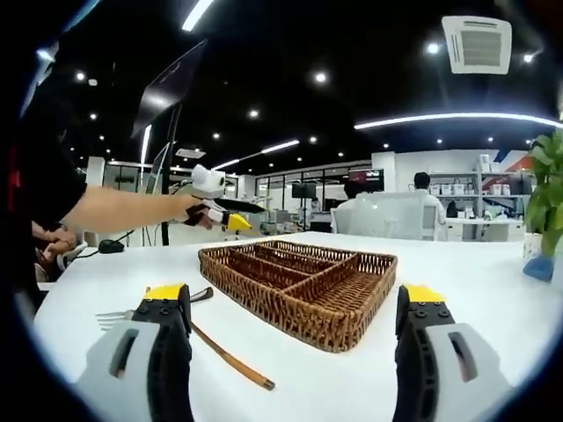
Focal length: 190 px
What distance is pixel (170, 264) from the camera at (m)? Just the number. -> 0.310
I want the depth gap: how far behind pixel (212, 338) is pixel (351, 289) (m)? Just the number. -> 0.130
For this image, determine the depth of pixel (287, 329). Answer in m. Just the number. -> 0.179
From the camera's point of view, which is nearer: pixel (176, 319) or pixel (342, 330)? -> pixel (176, 319)
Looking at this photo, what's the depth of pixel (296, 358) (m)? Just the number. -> 0.139
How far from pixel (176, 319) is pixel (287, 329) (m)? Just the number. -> 0.154
